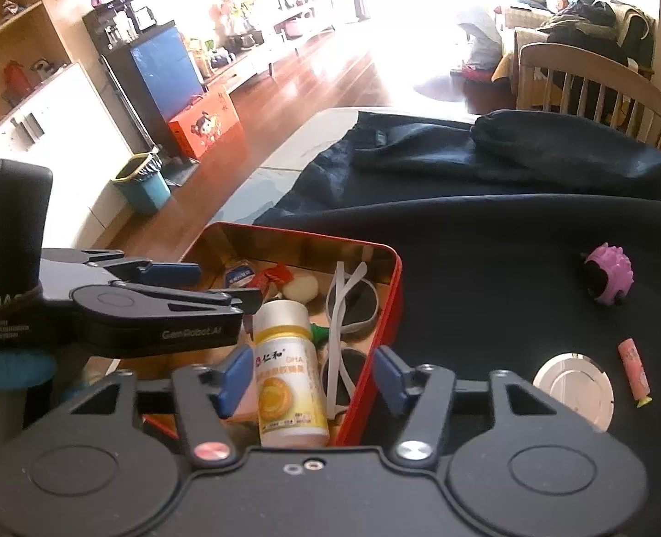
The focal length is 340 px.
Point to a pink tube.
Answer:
[633, 371]

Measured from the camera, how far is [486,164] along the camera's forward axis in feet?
1.231

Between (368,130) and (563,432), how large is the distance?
466 mm

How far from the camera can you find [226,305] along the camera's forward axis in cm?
18.2

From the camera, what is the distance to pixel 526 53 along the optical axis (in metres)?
0.652

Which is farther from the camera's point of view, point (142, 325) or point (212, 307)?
point (212, 307)

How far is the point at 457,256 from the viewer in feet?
0.991

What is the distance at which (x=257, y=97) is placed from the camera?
2.606 meters

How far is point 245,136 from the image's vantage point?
2.177 meters

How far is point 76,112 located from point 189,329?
1.921m

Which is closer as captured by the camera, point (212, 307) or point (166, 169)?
point (212, 307)

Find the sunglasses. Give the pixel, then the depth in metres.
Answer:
(350,309), 0.272 metres

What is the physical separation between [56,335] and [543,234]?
1.184 feet

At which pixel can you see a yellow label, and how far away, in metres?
(288, 373), 0.215 metres

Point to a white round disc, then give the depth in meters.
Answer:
[573, 385], 0.194 meters

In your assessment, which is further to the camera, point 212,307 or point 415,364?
point 415,364

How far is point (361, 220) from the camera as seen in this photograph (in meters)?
0.317

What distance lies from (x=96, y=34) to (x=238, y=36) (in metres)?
1.382

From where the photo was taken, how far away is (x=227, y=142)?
7.076ft

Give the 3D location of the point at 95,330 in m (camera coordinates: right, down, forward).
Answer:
(-0.094, 0.025, 0.113)

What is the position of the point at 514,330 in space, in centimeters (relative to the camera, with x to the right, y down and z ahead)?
(15.4, 5.1, 25.4)

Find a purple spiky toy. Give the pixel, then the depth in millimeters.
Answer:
(609, 279), 219 millimeters

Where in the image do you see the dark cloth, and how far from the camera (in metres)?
(483,254), 0.296 metres
